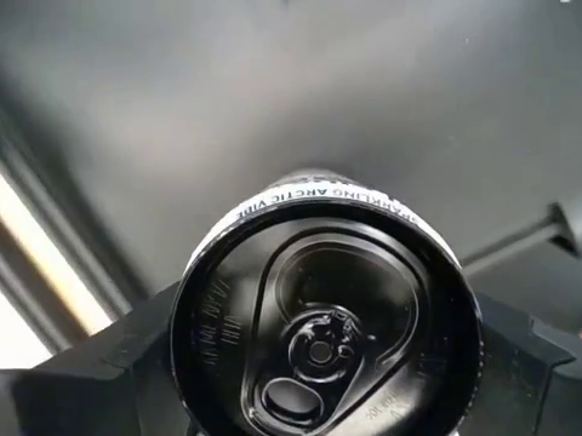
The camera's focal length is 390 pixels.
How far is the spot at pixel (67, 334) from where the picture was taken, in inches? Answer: 11.1
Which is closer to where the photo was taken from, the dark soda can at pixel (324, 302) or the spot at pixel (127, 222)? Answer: dark soda can at pixel (324, 302)
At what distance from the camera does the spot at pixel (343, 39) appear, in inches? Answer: 8.7
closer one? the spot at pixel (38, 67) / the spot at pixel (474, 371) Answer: spot at pixel (474, 371)
